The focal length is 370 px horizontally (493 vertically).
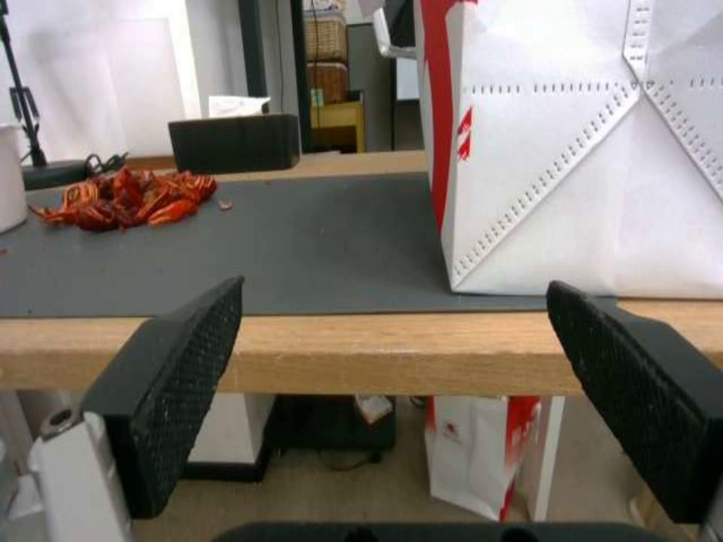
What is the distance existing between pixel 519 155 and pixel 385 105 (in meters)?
2.699

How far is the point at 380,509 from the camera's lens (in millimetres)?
1069

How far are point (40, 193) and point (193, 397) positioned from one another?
0.796m

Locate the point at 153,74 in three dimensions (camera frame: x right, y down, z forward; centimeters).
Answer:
(-46.2, -33.2, 80.0)

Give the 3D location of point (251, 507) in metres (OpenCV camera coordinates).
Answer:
(-0.332, 0.521, 1.093)

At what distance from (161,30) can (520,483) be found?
1251 millimetres

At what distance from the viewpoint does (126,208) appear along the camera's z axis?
0.446 meters

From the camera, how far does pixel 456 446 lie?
1.015 meters

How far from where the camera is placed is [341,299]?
256 millimetres

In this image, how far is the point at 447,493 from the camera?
3.503 ft

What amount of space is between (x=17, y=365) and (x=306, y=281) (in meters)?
0.186

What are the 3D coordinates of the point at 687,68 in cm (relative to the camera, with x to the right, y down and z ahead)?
(17.2, -8.3, 19.3)

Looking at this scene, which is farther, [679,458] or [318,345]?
[318,345]

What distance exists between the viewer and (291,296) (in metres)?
0.263

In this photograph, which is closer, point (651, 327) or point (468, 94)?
point (651, 327)

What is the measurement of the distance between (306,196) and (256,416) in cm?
81.3

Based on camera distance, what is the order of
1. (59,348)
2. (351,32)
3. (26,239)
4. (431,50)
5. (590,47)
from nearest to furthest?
(590,47)
(59,348)
(431,50)
(26,239)
(351,32)

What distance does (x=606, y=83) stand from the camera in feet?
0.658

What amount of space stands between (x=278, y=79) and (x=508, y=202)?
1032mm

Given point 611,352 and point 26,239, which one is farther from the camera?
point 26,239

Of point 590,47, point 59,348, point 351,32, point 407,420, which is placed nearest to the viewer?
point 590,47

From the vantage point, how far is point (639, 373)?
8.1cm

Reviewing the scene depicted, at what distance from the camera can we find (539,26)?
0.197 metres
